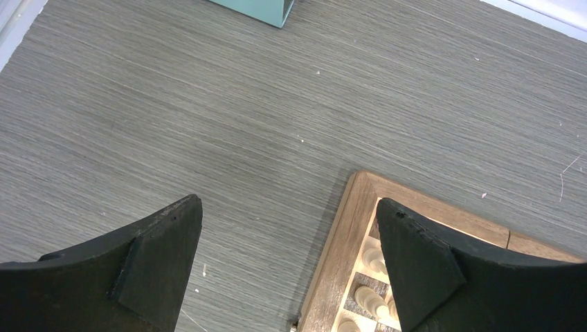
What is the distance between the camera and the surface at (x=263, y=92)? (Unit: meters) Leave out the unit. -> 0.287
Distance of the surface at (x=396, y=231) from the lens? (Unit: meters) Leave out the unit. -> 0.119
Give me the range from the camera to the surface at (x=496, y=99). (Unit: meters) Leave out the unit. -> 0.307
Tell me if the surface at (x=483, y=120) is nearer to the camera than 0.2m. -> No
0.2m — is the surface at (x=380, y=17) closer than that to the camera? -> No
